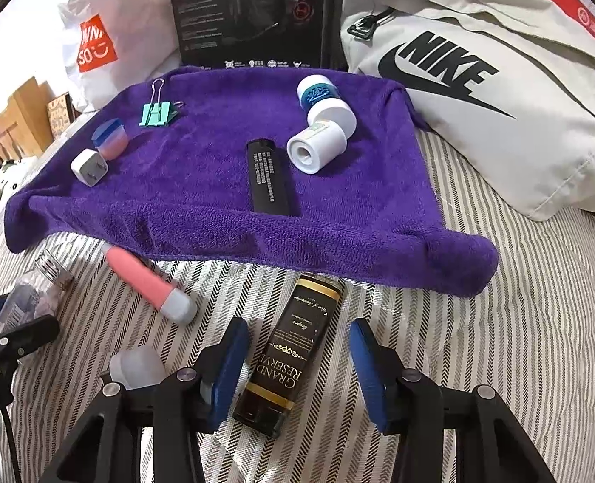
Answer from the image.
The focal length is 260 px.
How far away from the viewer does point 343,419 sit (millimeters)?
approximately 95 millimeters
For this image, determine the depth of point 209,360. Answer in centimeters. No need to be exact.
approximately 8 centimeters
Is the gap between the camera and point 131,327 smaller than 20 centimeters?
yep
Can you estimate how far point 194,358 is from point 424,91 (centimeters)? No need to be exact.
approximately 27 centimeters
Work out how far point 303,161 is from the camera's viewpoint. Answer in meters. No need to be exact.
approximately 0.17 meters
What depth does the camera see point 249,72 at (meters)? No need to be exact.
approximately 0.23 meters
